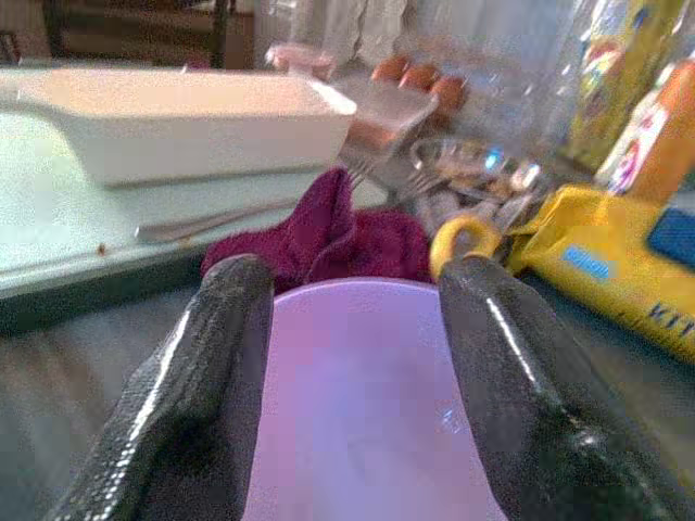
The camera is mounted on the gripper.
Find the depth of pixel [642, 331]. No need to be exact. Answer: Pixel [642, 331] sits about 244 mm away.
Find the depth of pixel [288, 71]. No need to be exact. Answer: Pixel [288, 71] sits about 519 mm away.
Find the depth of pixel [236, 275]. No need to be exact. Answer: Pixel [236, 275] sits about 84 mm away.
Find the depth of pixel [90, 208]. No need to be exact. Answer: Pixel [90, 208] sits about 259 mm away.
Find the depth of pixel [483, 445]. No need to be exact. Answer: Pixel [483, 445] sits about 76 mm away.
